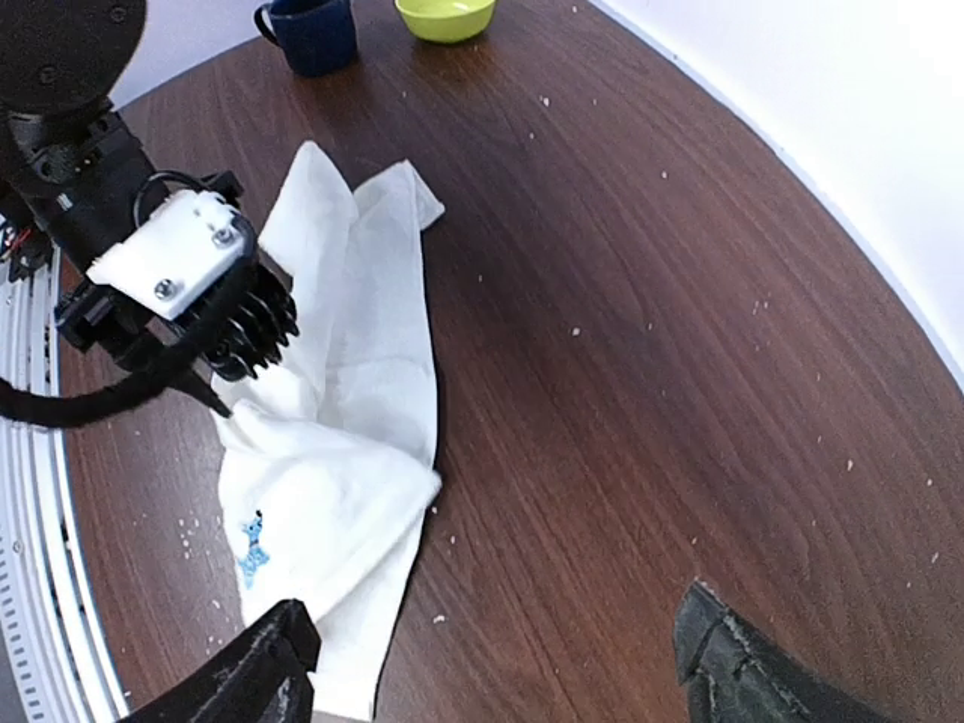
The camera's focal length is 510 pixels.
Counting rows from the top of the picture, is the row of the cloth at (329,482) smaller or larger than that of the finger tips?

smaller

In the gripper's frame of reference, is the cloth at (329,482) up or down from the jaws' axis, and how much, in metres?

0.096 metres down

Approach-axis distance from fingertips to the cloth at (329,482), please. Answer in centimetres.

17.2 centimetres

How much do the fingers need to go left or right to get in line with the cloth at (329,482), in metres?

0.098 metres to the left

